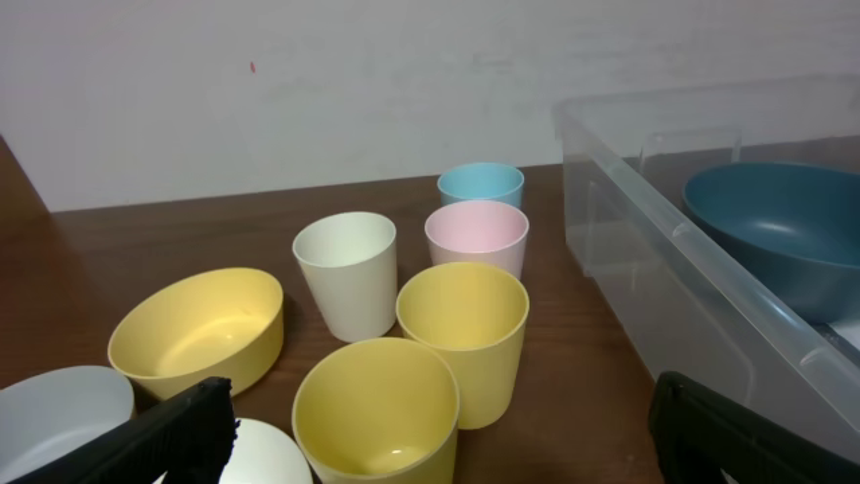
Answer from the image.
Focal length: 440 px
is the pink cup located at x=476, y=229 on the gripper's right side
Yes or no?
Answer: yes
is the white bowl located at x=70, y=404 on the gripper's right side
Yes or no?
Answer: no
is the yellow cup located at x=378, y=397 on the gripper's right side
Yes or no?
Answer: no
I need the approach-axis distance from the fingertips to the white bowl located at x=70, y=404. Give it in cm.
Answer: 14.0 cm
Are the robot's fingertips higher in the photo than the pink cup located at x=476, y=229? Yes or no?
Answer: no
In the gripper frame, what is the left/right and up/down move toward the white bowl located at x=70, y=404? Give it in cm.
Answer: left 24.3 cm, down 15.2 cm
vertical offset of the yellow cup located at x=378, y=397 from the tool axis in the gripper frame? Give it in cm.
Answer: down 11.1 cm
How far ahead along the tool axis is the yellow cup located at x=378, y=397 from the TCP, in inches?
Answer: 4.3 in
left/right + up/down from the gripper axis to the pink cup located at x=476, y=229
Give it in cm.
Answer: right 3.5 cm, down 7.5 cm
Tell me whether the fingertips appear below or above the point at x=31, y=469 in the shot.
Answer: above
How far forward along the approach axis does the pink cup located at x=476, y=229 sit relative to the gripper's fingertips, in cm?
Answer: 25.4 cm
